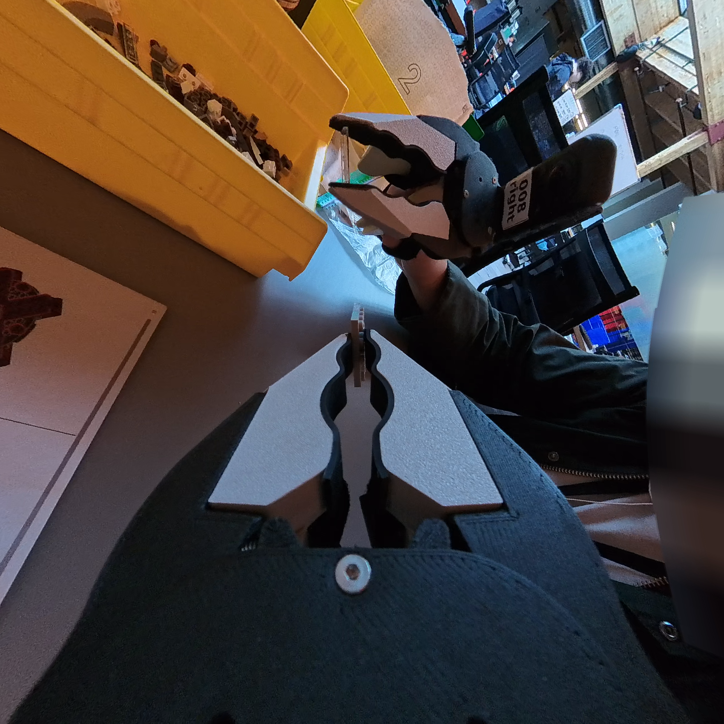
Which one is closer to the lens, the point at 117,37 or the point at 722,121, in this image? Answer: point at 117,37
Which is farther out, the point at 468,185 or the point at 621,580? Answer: point at 621,580
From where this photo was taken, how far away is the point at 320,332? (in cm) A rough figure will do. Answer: 32
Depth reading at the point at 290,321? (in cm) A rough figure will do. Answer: 30
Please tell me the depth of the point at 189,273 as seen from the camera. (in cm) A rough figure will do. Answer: 24
